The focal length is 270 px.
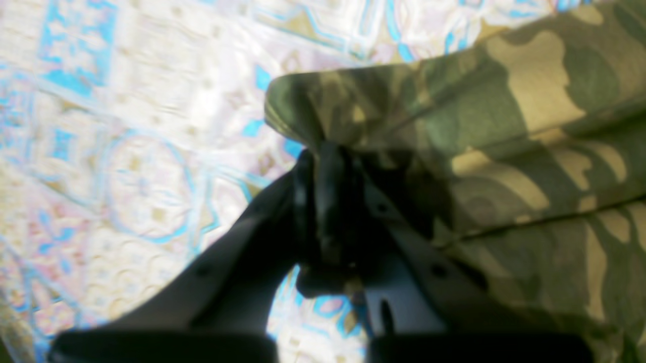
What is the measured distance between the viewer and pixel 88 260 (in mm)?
241

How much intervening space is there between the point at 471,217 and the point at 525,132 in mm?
43

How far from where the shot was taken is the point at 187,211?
201mm

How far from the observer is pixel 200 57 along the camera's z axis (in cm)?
17.7

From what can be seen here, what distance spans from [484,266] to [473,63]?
9.4 cm

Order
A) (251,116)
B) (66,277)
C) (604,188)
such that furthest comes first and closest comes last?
(66,277)
(251,116)
(604,188)

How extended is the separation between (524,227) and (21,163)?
401 millimetres

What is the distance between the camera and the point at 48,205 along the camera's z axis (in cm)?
24.7

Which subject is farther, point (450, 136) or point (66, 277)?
point (66, 277)

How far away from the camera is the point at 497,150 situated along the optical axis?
0.12 m

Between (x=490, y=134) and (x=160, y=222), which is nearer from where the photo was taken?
(x=490, y=134)

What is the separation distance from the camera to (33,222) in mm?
257

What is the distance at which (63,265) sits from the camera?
0.25 metres

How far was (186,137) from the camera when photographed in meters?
0.19

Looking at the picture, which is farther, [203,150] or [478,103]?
[203,150]

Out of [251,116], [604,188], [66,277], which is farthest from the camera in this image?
[66,277]

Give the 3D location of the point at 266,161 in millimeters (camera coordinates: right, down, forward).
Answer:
(-40, -15, 177)

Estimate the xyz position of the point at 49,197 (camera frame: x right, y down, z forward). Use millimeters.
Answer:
(-253, 12, 245)

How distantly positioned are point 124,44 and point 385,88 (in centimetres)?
19.1

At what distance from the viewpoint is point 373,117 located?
13.4cm

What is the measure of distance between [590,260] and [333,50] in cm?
16.1

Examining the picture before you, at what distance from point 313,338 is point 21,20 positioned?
0.35 metres

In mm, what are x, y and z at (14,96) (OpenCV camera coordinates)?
(-285, -80, 241)
